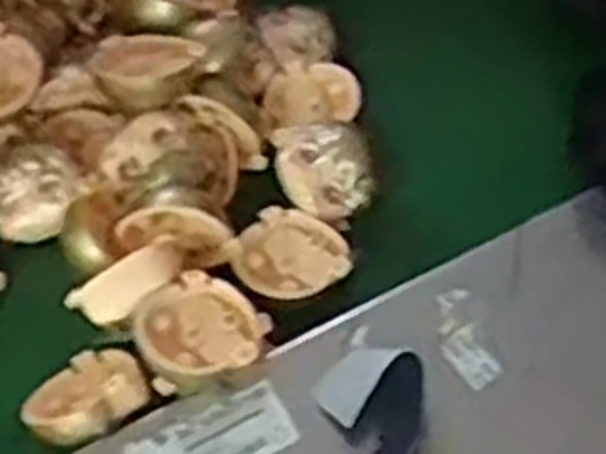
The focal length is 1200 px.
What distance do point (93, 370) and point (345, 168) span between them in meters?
0.141

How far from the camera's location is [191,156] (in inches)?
21.65

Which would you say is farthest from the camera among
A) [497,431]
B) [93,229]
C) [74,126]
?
[74,126]

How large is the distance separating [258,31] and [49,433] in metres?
0.224

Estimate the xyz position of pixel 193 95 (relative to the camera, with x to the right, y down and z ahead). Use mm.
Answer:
(-50, -61, 565)

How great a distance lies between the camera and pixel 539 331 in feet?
1.615

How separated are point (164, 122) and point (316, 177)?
0.240ft

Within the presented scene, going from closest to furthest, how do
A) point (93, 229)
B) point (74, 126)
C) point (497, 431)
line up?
point (497, 431) → point (93, 229) → point (74, 126)

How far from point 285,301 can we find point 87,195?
0.099m

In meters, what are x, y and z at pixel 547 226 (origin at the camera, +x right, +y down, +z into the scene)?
(0.108, 0.000, 0.522)

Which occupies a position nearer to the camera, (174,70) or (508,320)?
(508,320)

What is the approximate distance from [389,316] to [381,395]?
0.047 meters

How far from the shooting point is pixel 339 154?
0.551 meters

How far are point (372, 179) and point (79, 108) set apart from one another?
147 mm

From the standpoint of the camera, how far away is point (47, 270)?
558mm

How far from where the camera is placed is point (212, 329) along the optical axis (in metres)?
0.503

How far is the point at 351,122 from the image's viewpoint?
1.853 feet

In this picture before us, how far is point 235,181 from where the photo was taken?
0.576 m

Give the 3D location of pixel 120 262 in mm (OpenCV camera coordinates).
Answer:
(-76, 15, 520)

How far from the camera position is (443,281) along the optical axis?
51.0cm

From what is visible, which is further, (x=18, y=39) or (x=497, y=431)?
(x=18, y=39)

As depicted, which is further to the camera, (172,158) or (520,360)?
(172,158)

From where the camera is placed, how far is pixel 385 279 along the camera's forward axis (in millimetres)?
528
